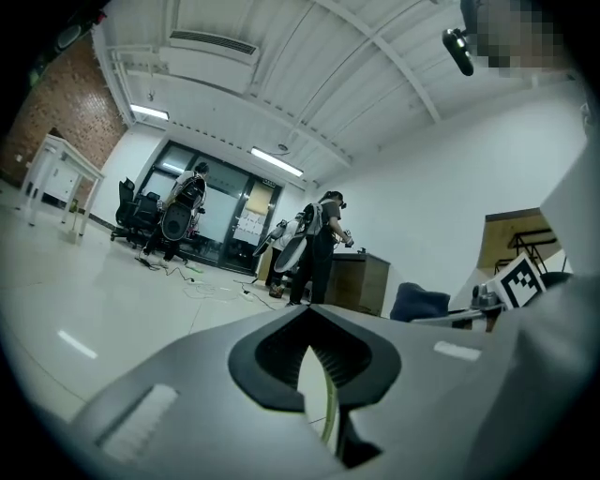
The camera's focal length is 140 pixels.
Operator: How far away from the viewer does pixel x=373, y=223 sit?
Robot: Approx. 186.7 centimetres.
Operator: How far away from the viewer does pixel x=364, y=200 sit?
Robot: Approx. 215.3 centimetres.
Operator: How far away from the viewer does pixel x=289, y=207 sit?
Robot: Approx. 374.0 centimetres.
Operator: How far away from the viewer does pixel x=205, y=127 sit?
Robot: Approx. 242.5 centimetres.
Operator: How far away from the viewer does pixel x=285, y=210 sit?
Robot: Approx. 368.5 centimetres.
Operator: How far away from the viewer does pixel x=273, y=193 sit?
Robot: Approx. 379.8 centimetres.
